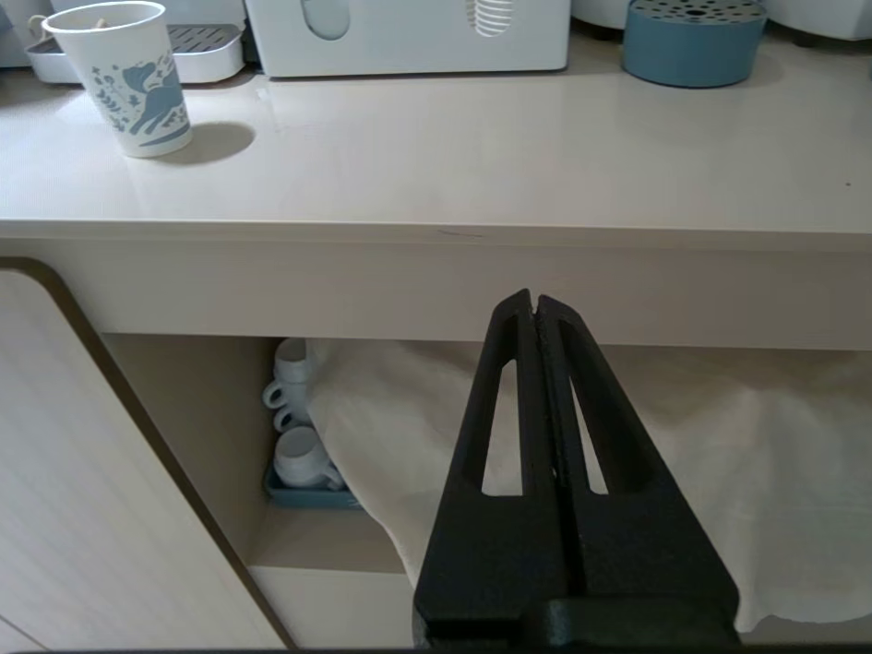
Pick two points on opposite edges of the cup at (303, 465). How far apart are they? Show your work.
True size ≈ 8.2 cm
Edges: (284, 431), (316, 487)
Size in pixels = √((316 - 284)² + (487 - 431)²) = 64 px
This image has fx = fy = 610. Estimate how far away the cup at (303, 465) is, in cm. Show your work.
Depth = focal length · true size / size in pixels = 610 · 8.2 / 64 = 78.2 cm
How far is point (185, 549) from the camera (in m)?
0.67
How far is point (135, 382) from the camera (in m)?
0.51
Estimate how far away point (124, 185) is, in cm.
41.7
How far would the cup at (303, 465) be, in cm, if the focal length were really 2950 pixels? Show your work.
Depth = focal length · true size / size in pixels = 2950 · 8.2 / 64 = 378.0 cm
